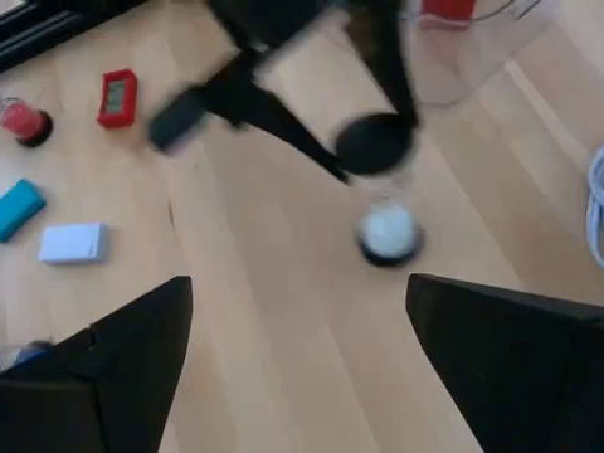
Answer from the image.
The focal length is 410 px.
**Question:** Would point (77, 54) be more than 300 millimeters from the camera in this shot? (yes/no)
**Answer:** Yes

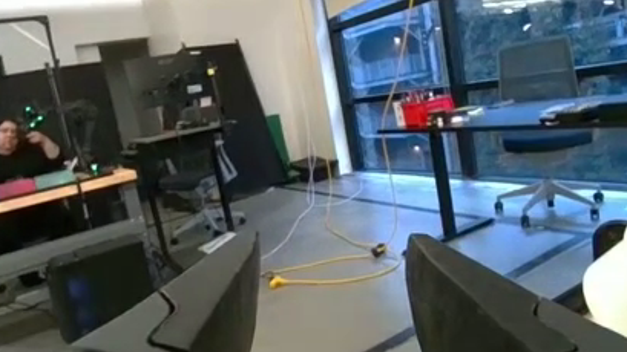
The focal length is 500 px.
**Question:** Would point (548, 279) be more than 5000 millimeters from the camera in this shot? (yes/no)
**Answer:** No

